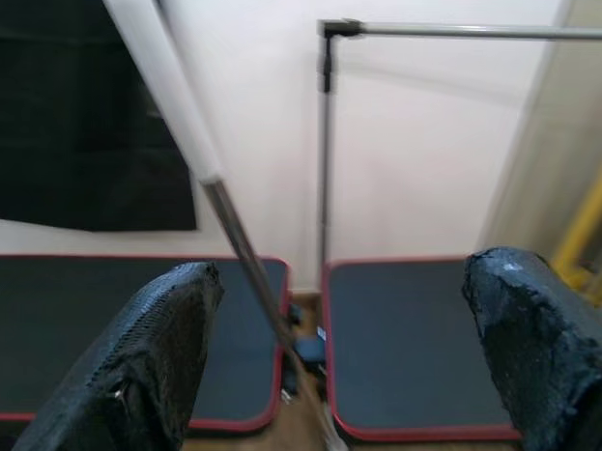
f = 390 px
I want to know how far pixel (580, 419) is from the camera.
a: 6.3cm b: 2.3cm c: 3.8cm
a: 6.3cm
Between pixel (538, 407) and pixel (199, 48), which is at greater depth?
a: pixel (538, 407) b: pixel (199, 48)
b: pixel (199, 48)
How far from the camera would you say pixel (149, 364) is?
a: 6.7cm b: 12.2cm c: 3.7cm
a: 6.7cm
Between pixel (580, 419) and pixel (199, 48), how far is it?
a: 134.7cm b: 231.6cm c: 78.3cm d: 45.6cm
c: 78.3cm
Tell me the distance from the viewpoint to pixel (177, 361).
a: 7.6cm b: 10.9cm c: 5.2cm d: 15.8cm
a: 7.6cm
